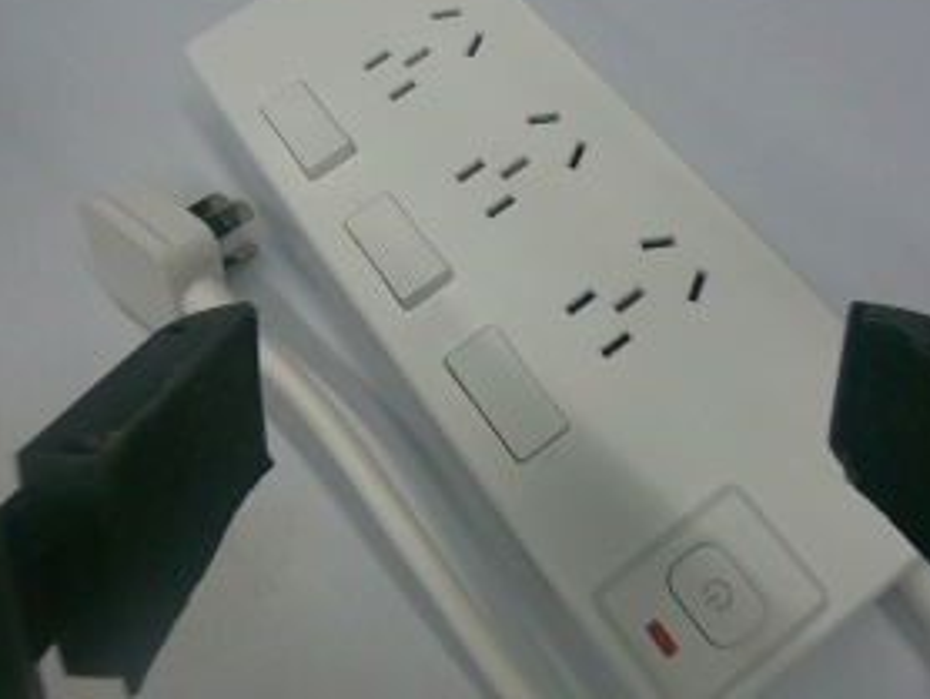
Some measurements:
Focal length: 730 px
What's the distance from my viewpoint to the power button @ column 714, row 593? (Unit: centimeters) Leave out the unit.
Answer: 14.1
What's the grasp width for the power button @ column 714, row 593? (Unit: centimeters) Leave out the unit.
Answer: 1.2
